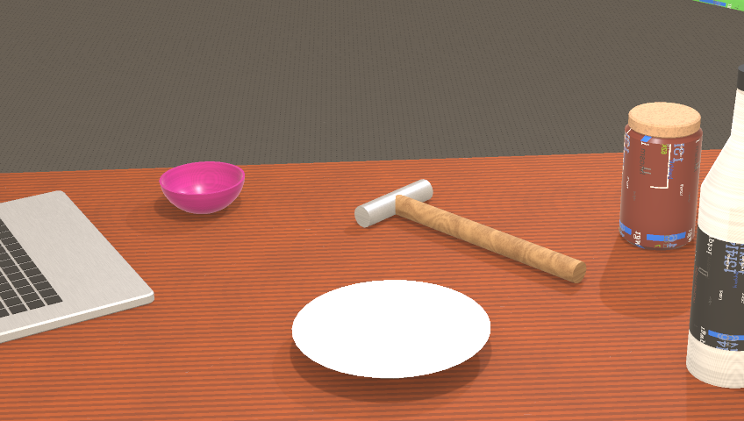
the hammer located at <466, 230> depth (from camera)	5 ft.
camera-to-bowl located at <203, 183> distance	6 ft.
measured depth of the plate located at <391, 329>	4 ft.
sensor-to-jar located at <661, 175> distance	5 ft.
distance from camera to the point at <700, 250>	4 ft.
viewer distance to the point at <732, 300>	4 ft.
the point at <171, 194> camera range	5 ft.
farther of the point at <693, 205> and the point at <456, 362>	The point at <693, 205>.
